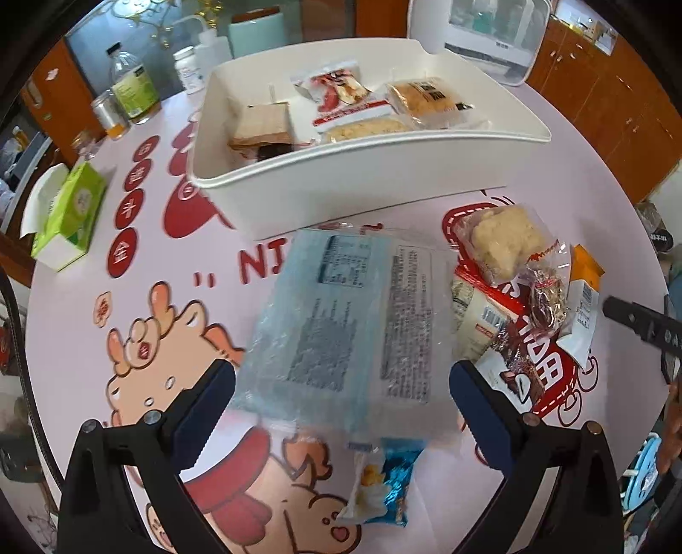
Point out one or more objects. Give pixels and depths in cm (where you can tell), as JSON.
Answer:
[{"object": "green tissue box", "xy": [72, 212]}, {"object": "white bin", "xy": [366, 141], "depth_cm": 13.8}, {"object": "flat pale blue snack packet", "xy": [341, 328], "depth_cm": 14.4}]

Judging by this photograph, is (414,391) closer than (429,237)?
Yes

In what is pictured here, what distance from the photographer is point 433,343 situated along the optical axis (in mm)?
136

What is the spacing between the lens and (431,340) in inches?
5.42

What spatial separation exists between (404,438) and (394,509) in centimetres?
6.6

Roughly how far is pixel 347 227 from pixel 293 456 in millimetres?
184

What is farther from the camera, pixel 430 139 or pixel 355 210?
pixel 355 210

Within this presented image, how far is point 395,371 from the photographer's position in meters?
0.127

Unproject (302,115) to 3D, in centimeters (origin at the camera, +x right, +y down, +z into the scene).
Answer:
(-4.6, -21.9, 27.7)

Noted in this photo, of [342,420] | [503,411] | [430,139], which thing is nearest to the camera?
[503,411]

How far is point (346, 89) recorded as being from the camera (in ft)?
0.760

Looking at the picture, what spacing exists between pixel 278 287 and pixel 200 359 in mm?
91

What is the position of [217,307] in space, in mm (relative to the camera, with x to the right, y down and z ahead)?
(-98, 15, 195)

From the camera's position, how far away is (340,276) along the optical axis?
166mm

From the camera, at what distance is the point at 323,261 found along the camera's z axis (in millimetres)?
174

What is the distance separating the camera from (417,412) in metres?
0.116

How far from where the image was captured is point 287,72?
0.250 meters

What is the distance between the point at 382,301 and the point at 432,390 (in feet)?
0.196
